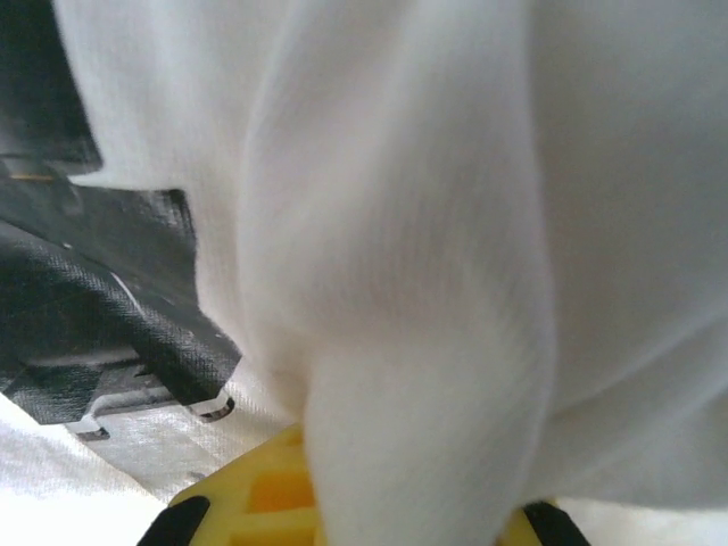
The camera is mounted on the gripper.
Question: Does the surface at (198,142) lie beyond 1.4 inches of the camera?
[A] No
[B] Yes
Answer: [B]

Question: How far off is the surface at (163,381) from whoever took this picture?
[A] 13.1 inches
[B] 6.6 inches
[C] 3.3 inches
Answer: [C]

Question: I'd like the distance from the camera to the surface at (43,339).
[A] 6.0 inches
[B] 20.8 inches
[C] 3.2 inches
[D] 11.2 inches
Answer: [C]

